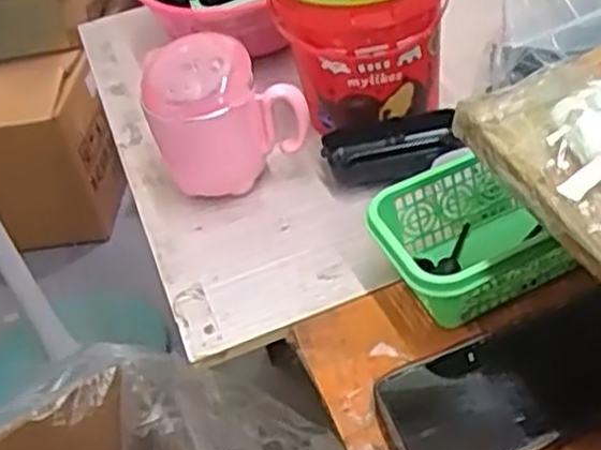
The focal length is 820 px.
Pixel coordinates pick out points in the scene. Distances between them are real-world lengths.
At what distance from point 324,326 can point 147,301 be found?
4.075 feet

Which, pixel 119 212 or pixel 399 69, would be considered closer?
pixel 399 69

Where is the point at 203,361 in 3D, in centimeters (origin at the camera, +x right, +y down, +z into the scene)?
(-5.9, 8.4, 51.8)

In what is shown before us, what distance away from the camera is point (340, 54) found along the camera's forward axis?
1.883 ft

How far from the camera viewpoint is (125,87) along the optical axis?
0.750 m

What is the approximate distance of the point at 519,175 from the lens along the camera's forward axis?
38.7 cm

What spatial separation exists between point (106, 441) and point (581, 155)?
0.634 metres

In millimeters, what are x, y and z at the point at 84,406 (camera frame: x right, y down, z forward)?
(-213, 181, 853)

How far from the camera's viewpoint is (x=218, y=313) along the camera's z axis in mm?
534

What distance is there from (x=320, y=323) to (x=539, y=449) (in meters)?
0.158

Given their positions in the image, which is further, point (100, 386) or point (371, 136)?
point (100, 386)

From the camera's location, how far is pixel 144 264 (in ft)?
5.606

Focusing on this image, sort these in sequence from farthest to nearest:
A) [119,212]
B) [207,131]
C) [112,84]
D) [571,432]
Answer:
[119,212] > [112,84] > [207,131] > [571,432]

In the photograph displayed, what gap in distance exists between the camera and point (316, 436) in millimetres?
859

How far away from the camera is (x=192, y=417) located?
788 mm

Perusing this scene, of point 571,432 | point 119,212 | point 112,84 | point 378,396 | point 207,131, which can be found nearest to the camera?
point 571,432

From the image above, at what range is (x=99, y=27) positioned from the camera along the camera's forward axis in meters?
0.853

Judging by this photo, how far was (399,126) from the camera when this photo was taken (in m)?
0.617

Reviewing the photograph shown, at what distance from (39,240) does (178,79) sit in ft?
4.181

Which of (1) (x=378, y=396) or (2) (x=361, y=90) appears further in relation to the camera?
(2) (x=361, y=90)

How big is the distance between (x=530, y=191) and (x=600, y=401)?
0.431 ft

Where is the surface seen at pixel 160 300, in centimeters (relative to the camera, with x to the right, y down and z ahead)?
(-28.1, 15.3, 171.2)

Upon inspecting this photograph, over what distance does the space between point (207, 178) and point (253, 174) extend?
0.113ft
